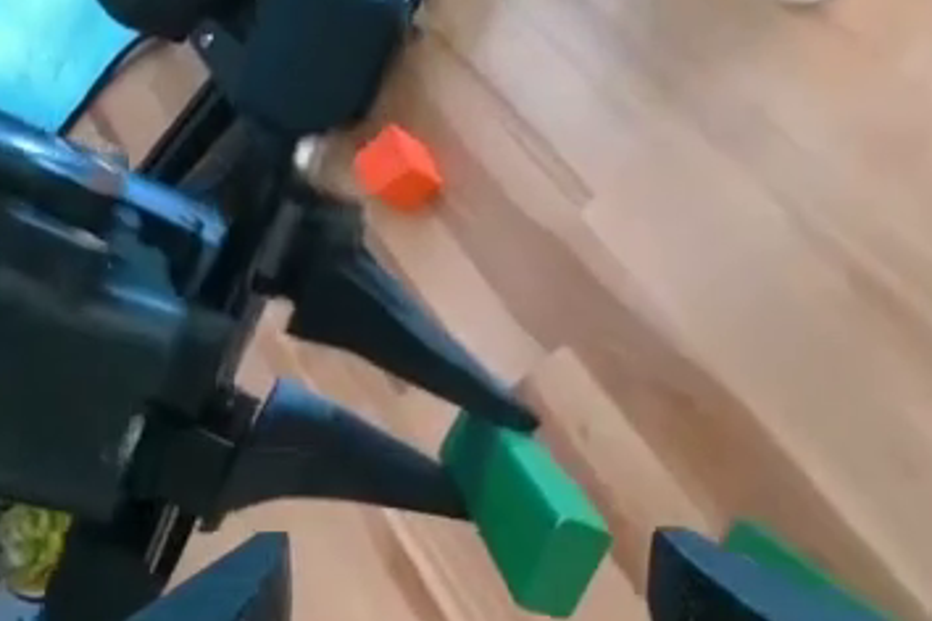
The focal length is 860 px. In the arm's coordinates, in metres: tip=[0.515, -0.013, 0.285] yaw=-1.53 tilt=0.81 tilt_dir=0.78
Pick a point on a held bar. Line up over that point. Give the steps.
Held bar: at (533, 519)
Going straight down, the gripper lands at: (841, 587)
Error right in the picture ≈ -0.025 m
Error up in the picture ≈ 0.012 m
Picture right, in the arm's axes = (cos(yaw), sin(yaw)) = (cos(-1.53), sin(-1.53)) = (0.041, -0.999)
Picture up, in the arm's axes = (-sin(yaw), cos(yaw)) = (0.999, 0.041)
Move = error right * picture right + error up * picture up = -0.025 * (0.041, -0.999) + 0.012 * (0.999, 0.041) = (0.011, 0.025) m
New position = tip + move = (0.515, -0.013) + (0.011, 0.025) = (0.526, 0.012) m
Distance to move = sqrt(0.011^2 + 0.025^2) = 0.027 m
Lined up before the move (within 0.02 m)? 0.027 >= 0.02, so no
